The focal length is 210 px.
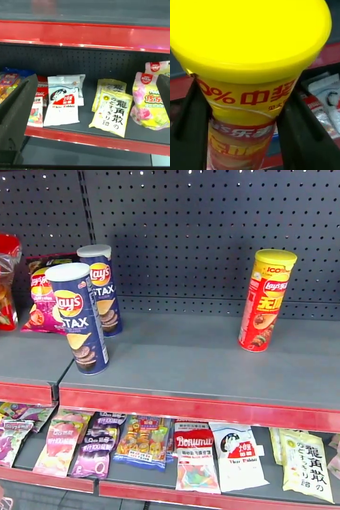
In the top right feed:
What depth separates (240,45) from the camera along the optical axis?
0.208ft

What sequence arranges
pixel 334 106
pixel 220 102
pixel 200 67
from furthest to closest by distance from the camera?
pixel 334 106 > pixel 220 102 > pixel 200 67

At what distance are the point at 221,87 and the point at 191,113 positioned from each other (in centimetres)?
2.6

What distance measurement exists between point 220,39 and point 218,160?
98mm

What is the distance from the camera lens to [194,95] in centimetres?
9.6

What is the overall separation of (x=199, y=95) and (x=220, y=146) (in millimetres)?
39

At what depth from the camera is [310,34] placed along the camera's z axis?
0.223 ft

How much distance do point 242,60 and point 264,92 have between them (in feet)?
0.061

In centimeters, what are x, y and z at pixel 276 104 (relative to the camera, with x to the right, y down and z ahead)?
(0.8, 0.8, 8.7)

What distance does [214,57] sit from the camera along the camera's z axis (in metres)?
0.060

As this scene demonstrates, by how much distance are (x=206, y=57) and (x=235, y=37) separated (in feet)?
0.038

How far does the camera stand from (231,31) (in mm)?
65

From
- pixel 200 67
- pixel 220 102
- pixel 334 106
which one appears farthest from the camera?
pixel 334 106

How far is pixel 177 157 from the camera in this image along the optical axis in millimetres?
71

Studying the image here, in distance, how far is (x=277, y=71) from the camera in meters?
0.064

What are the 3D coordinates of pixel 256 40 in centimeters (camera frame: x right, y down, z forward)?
(0.0, -1.4, 6.5)

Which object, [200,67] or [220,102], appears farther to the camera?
[220,102]

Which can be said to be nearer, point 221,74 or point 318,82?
point 221,74

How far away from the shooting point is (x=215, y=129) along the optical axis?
0.108 meters

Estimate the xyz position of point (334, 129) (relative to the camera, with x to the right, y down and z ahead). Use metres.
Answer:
(0.276, 0.158, 0.760)

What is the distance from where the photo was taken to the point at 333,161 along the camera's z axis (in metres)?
0.076

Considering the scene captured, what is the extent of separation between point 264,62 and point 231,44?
1.2cm

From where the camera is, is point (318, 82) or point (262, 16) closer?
point (262, 16)
